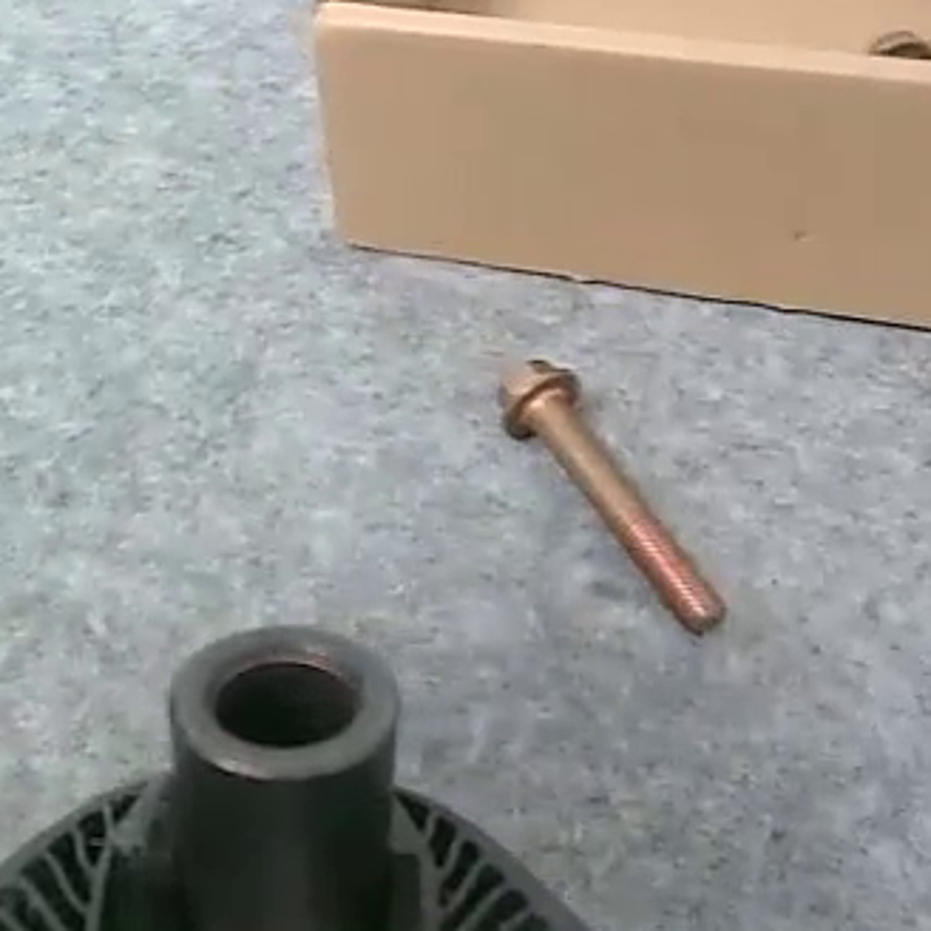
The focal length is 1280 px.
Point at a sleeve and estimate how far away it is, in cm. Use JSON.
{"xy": [279, 833], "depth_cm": 10.7}
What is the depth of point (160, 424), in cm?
31.7
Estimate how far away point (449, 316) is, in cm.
33.0
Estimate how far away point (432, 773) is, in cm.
25.9
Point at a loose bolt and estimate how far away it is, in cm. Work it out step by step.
Location: (611, 492)
Opposite edges: (514, 373), (722, 602)
Apparent size = √((722 - 514)² + (602 - 373)²) = 309 px
True size ≈ 7.1 cm
Distance from the camera = focal length · true size / apparent size = 1280 · 7.1 / 309 = 29.4 cm
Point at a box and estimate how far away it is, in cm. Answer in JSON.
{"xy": [742, 163], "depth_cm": 28.9}
